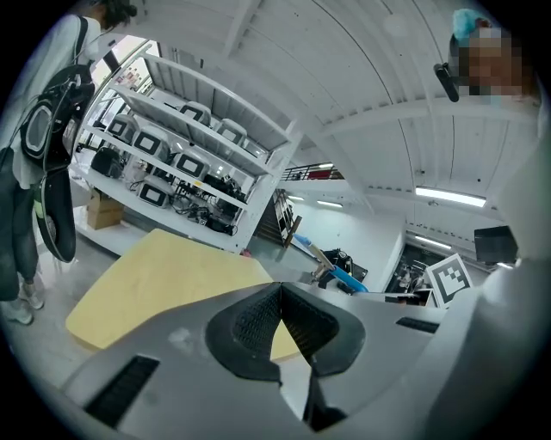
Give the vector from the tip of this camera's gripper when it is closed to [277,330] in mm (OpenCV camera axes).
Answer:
(-7, 277, 206)

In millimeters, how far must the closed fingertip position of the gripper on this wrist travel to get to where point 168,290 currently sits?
363

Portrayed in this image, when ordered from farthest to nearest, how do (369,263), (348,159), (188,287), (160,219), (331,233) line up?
(331,233) > (369,263) > (348,159) > (160,219) > (188,287)

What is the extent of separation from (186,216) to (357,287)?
5.024 ft

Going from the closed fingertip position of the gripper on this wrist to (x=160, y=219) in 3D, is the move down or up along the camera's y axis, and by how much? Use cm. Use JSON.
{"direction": "up", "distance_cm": 5.3}

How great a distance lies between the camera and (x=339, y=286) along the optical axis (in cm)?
332.7

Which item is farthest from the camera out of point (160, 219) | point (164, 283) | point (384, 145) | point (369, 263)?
point (369, 263)

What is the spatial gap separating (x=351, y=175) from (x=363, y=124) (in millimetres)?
1458

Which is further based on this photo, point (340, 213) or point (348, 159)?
point (340, 213)

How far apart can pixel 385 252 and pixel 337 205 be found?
2352 millimetres

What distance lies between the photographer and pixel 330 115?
5.652 feet

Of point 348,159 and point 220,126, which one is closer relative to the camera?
point 220,126

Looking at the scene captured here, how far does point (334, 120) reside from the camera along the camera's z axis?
5.849 ft

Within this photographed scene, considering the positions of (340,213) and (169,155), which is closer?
(169,155)

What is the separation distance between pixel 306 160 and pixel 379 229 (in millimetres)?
4251

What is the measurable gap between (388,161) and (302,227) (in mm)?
4144

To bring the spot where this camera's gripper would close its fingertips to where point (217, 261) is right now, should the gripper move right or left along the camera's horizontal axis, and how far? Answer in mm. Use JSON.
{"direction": "left", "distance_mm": 288}

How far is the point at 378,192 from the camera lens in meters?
2.707

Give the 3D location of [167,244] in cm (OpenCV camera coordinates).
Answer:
(-47.0, 10.7, 45.4)

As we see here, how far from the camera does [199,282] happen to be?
0.366 meters

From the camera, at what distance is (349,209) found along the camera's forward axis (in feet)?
14.391

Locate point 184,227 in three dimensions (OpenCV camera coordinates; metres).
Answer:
(-0.818, 0.069, 1.005)

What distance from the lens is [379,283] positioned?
279.4cm

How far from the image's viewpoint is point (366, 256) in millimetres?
3336

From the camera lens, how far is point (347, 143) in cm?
209.8

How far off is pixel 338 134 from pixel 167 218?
9.298ft

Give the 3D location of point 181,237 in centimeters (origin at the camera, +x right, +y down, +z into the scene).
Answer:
(-50.1, 9.5, 58.5)
